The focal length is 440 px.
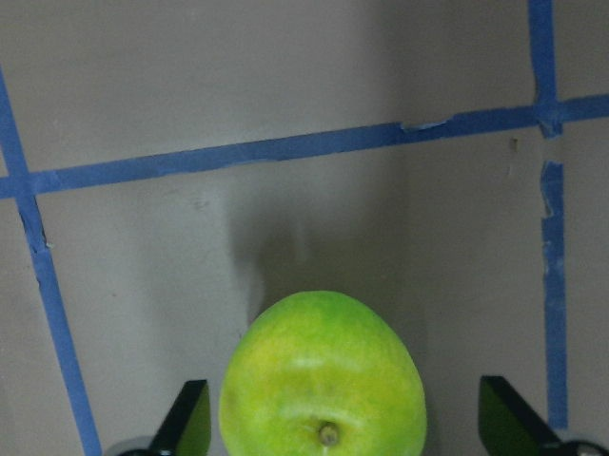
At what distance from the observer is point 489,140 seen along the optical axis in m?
0.17

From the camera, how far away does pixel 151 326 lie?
190 mm

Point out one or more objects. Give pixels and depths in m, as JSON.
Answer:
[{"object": "apple", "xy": [323, 380], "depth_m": 0.140}]

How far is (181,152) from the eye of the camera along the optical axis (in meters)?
0.17

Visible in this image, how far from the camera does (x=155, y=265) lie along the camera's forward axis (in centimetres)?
18.3

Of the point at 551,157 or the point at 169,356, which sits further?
the point at 169,356

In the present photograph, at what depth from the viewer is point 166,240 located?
0.593ft

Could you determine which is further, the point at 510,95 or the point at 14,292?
the point at 14,292

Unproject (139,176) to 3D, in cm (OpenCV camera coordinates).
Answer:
(-6.8, -2.0, 17.6)

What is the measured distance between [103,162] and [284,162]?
0.236 ft

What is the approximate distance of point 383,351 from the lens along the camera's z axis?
0.15 m

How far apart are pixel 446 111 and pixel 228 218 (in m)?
0.10

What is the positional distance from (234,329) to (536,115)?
5.88 inches

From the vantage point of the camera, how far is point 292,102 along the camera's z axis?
0.17 meters

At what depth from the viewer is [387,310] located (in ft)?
0.61

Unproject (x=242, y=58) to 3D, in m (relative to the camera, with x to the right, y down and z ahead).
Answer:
(-0.025, -0.063, 0.164)

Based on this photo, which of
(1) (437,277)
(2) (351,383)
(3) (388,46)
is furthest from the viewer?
(1) (437,277)

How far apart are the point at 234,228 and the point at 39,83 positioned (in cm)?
9.3
